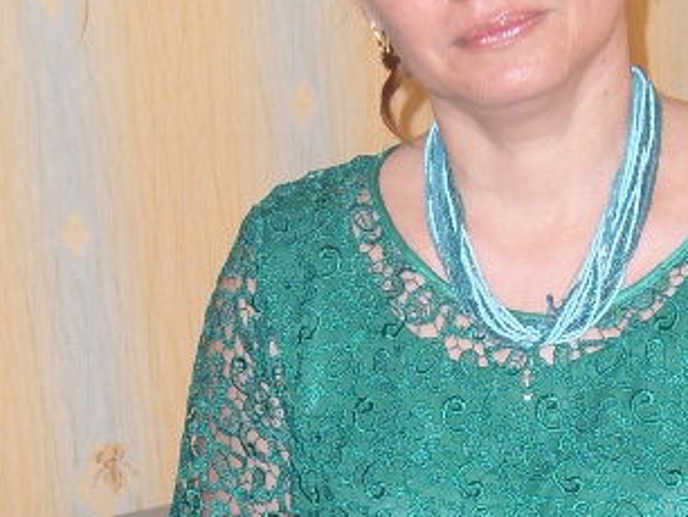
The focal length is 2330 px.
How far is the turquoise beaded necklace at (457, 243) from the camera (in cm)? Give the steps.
Edges: (641, 70), (495, 338)
True span ~ 17.2 cm
Span in pixels = sqrt((641 - 495)**2 + (338 - 70)**2) = 305 px
Depth = focal length * true span / span in pixels = 2330 * 17.2 / 305 = 131.4 cm
